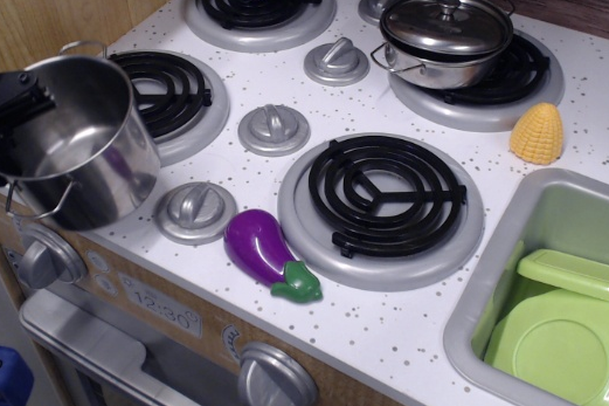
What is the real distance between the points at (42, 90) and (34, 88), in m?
0.011
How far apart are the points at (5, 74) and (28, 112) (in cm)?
2.6
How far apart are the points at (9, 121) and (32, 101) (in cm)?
1.7
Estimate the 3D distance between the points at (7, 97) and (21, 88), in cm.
0.9
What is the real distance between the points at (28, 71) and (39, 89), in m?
0.014
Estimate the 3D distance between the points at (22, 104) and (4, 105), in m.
0.018
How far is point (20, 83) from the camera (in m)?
0.388
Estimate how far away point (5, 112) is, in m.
0.403
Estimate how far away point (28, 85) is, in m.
0.387
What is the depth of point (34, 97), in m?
0.402
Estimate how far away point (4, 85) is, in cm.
38.9
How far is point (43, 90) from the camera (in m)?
0.406
